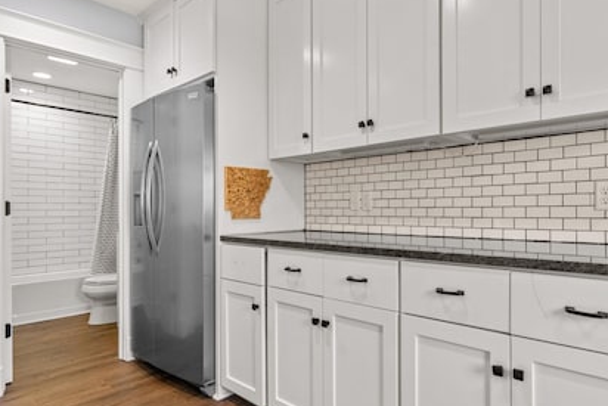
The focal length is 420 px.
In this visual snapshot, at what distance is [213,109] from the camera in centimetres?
254

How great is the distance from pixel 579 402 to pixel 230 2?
263 cm

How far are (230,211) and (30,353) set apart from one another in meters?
2.24

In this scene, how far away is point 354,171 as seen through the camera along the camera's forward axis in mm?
2556

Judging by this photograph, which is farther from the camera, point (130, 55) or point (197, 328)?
point (130, 55)

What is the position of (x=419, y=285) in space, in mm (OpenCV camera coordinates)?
(430, 303, 1481)

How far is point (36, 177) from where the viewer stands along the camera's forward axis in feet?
15.5

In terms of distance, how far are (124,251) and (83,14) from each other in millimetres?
1677

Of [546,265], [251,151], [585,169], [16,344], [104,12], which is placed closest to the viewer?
[546,265]

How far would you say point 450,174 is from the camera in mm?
2049

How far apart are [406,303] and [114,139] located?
418 centimetres

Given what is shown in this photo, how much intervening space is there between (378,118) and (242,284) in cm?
116

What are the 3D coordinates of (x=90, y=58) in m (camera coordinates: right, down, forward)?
(-1.44, -1.00, 3.15)

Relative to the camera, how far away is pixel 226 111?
257 cm

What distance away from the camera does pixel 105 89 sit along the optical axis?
496 centimetres

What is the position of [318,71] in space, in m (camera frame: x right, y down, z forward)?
(0.09, -0.74, 2.37)

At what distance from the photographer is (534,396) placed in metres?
1.16

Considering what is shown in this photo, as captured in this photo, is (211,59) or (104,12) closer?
(211,59)

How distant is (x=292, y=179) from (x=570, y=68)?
1.84 m

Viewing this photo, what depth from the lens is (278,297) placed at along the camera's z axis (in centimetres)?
213

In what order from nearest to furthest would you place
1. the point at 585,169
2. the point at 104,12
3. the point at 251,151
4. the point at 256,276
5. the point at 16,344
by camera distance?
1. the point at 585,169
2. the point at 256,276
3. the point at 251,151
4. the point at 104,12
5. the point at 16,344

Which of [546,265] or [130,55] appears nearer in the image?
[546,265]

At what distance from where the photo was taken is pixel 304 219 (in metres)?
2.91
